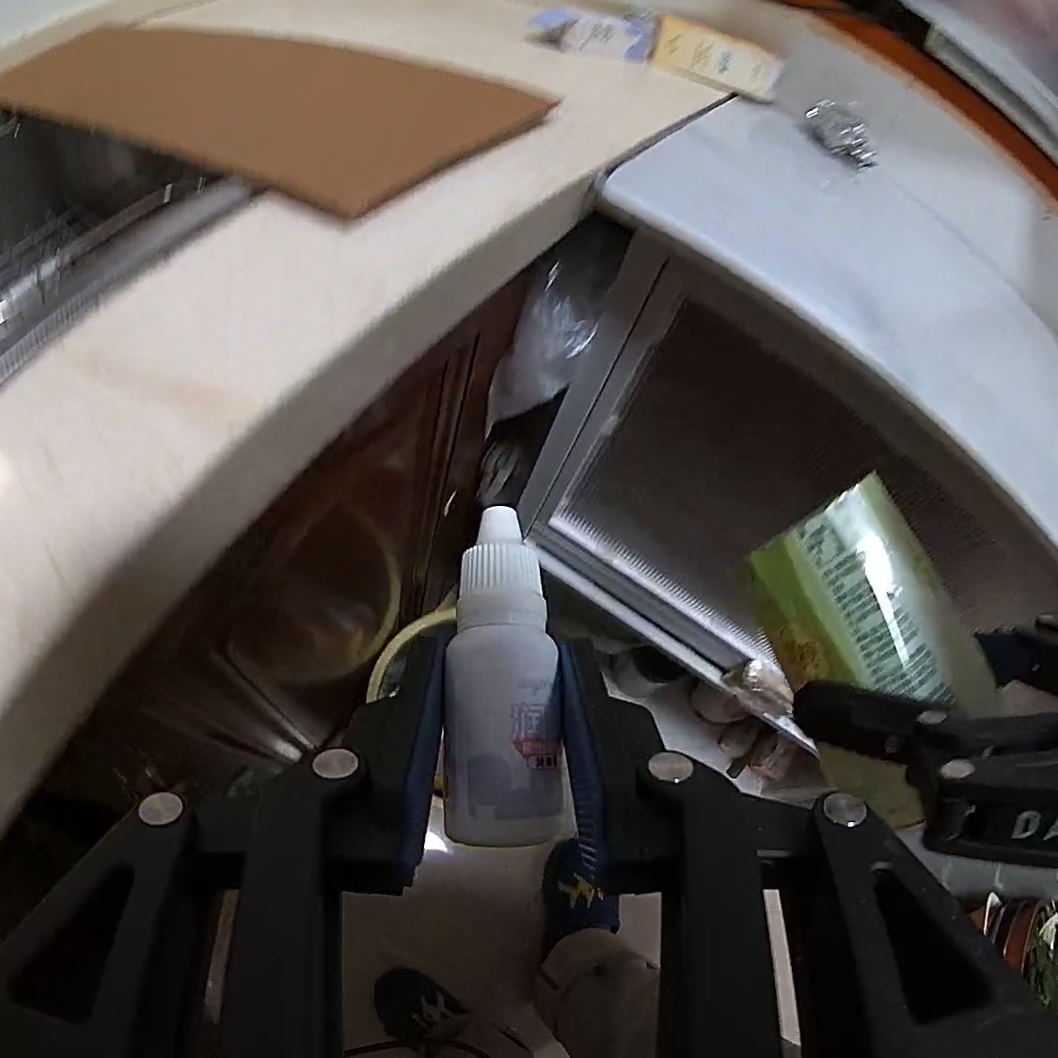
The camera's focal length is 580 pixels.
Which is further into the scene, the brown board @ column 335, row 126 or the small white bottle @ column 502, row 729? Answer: brown board
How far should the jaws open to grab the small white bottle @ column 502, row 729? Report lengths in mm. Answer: 21
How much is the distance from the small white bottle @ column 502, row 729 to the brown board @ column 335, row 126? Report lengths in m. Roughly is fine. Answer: 0.25
